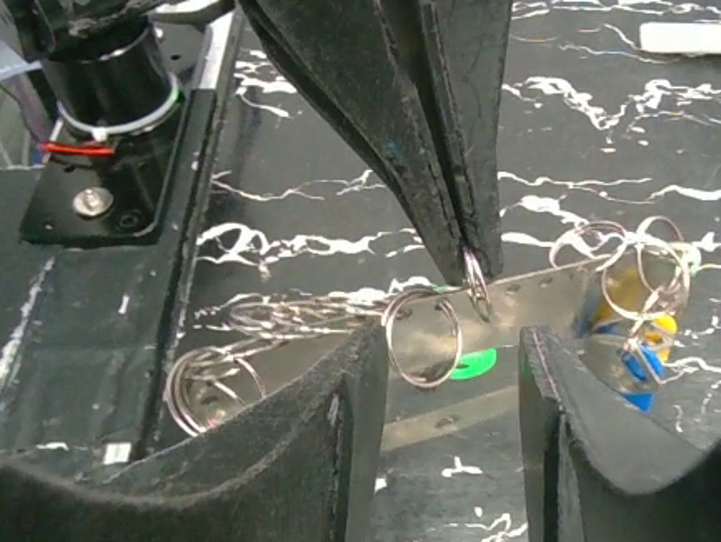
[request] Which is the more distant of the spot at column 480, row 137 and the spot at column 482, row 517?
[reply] spot at column 482, row 517
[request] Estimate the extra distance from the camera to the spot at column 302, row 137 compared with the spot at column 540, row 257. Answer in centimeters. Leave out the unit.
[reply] 7.0
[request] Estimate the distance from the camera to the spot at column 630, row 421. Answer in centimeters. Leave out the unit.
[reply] 8.8
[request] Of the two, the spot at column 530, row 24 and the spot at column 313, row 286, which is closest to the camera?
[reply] spot at column 313, row 286
